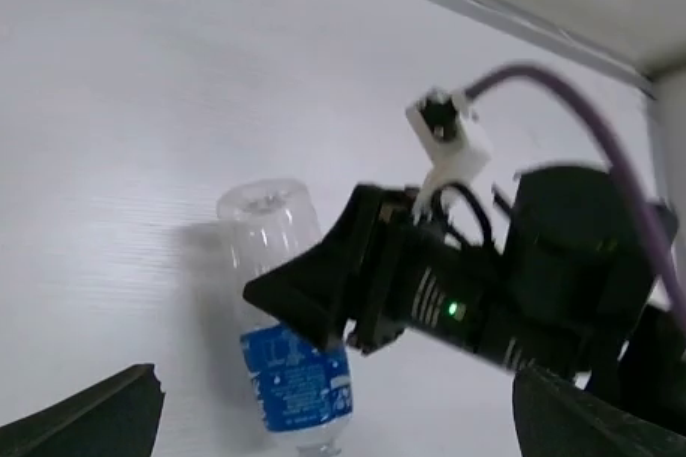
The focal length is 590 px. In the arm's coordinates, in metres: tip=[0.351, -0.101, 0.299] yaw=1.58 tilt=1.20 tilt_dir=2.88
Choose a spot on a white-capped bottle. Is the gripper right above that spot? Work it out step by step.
White-capped bottle: at (301, 382)
Where the gripper would land: (104, 420)
Error right in the picture ≈ 0.102 m
Error up in the picture ≈ 0.024 m
Picture right, in the arm's axes = (cos(yaw), sin(yaw)) = (cos(1.58), sin(1.58)) = (-0.009, 1.000)
Picture up, in the arm's axes = (-sin(yaw), cos(yaw)) = (-1.000, -0.009)
Move = error right · picture right + error up · picture up = 0.102 · (-0.009, 1.000) + 0.024 · (-1.000, -0.009) = (-0.025, 0.102) m
Goal = tip + move = (0.351, -0.101) + (-0.025, 0.102) = (0.326, 0.001) m
Distance to move = √((-0.025)² + 0.102²) = 0.105 m
Lined up (within 0.02 m)? 0.105 ≥ 0.02, so no
